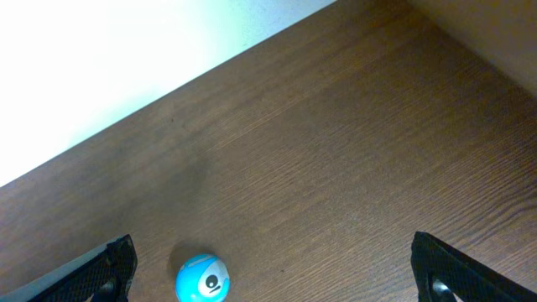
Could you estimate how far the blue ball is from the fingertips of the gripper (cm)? I'd put it at 22.2 cm.
